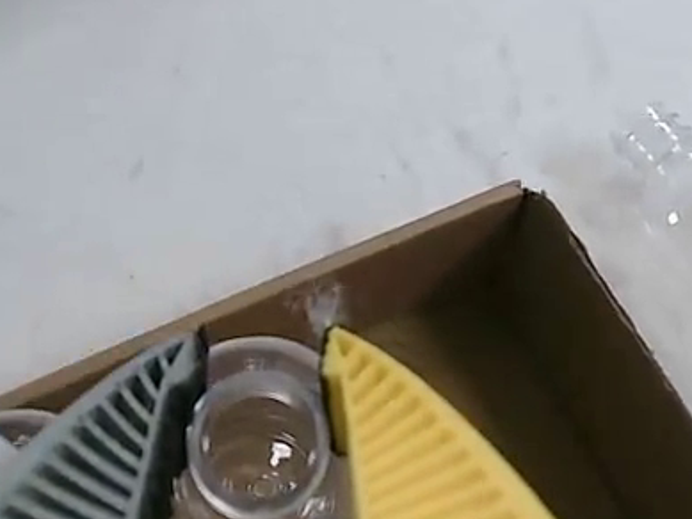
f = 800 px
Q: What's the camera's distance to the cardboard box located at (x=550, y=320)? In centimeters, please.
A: Estimated at 21.7 centimeters.
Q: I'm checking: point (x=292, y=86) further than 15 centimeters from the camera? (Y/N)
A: Y.
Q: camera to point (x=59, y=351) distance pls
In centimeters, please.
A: Roughly 24.0 centimeters from the viewpoint.
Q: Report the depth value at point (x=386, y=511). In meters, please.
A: About 0.091 meters from the camera.
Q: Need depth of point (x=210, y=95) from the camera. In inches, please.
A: Point (x=210, y=95) sits about 11.3 inches away.
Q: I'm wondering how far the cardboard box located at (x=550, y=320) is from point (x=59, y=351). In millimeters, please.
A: Straight line: 143 millimeters.
